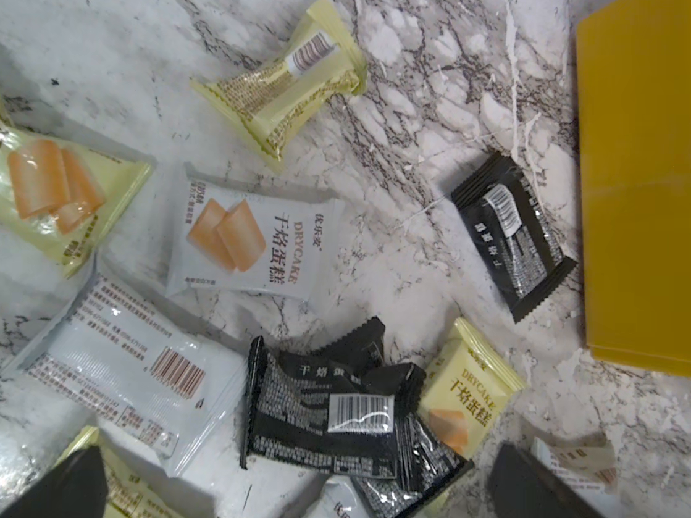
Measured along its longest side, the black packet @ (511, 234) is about 7.9 centimeters.
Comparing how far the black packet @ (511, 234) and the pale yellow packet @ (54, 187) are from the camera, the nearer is the pale yellow packet.
